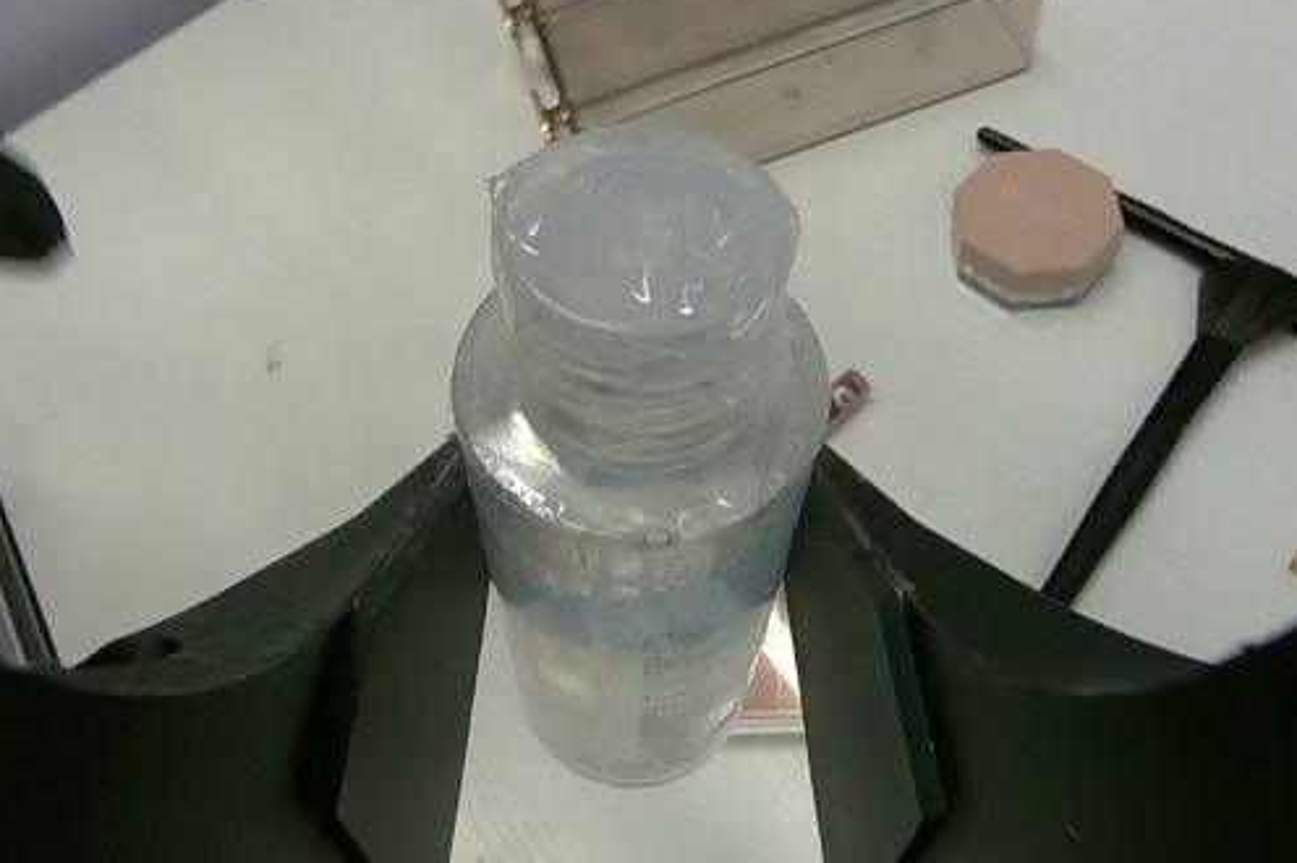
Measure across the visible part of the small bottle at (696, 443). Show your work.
Actual size ≈ 3.7 cm
Edge pixels: (471, 487), (825, 418)
Size in pixels = √((825 - 471)² + (487 - 418)²) = 361 px
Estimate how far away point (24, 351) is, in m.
0.529
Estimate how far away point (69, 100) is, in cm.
63.8
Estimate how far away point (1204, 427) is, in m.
0.385
